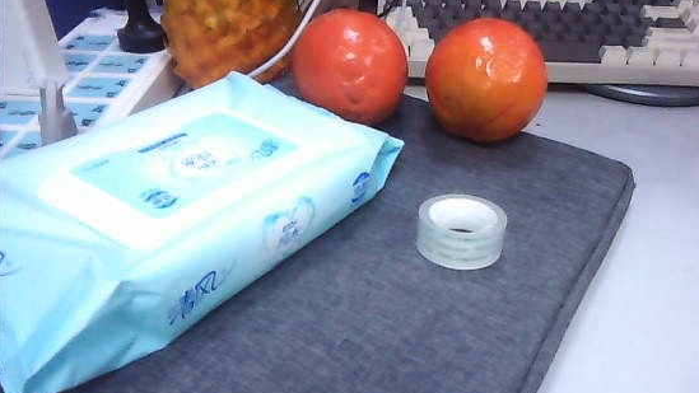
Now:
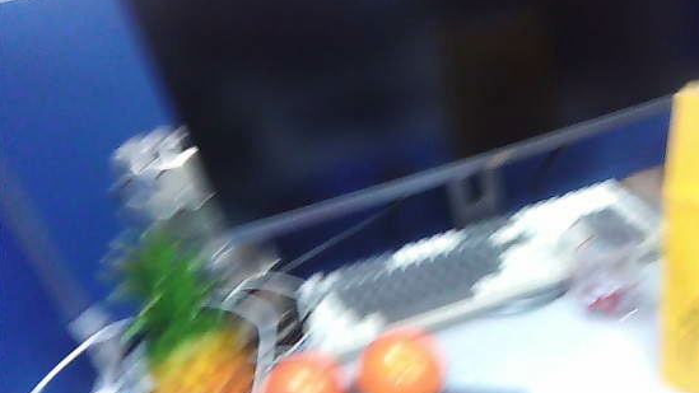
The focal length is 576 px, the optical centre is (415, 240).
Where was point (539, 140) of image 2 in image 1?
out of view
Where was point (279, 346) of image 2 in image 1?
hidden
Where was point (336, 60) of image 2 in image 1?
out of view
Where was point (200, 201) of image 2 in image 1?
out of view
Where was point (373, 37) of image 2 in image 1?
out of view
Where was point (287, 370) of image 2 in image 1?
[346, 14]
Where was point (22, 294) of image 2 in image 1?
out of view
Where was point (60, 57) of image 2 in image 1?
out of view
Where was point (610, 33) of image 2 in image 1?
out of view
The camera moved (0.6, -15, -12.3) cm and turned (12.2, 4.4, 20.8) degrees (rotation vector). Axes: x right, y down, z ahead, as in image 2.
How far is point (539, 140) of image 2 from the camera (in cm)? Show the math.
Match in image 1: out of view, so can't triangulate
Estimated depth ~ 64.4 cm
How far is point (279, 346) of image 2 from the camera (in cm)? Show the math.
Match in image 1: hidden, so can't triangulate
Estimated depth ~ 62.8 cm
